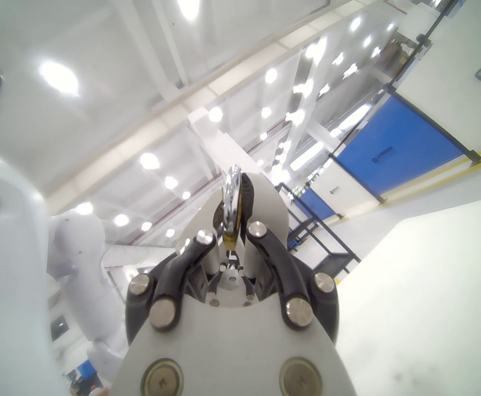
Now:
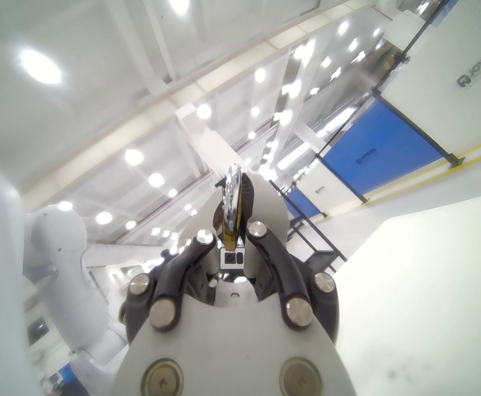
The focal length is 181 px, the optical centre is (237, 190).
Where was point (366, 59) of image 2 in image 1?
[381, 54]
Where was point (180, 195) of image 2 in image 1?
[193, 197]
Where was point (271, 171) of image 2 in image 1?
[283, 172]
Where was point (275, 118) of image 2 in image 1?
[287, 118]
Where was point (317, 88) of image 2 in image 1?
[329, 87]
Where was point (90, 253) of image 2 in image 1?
[109, 254]
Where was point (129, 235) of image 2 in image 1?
[145, 236]
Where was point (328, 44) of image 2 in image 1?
[340, 41]
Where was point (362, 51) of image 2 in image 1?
[376, 47]
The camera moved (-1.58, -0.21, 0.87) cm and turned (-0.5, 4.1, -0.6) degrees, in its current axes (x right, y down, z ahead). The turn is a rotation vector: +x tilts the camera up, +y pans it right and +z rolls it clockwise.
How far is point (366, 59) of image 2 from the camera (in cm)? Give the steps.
In image 1: (381, 54)
Lens distortion: too large to triangulate
Depth by eye ~ 448.9 cm
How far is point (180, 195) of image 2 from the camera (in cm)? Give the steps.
In image 1: (193, 197)
Lens distortion: small
Without the rotation = (193, 197) rotated by (0.5, -4.1, 0.6) degrees = (179, 195)
Parallax in x = 179 - 180 = -1 px, too small to triangulate
Depth by eye ~ 514.1 cm
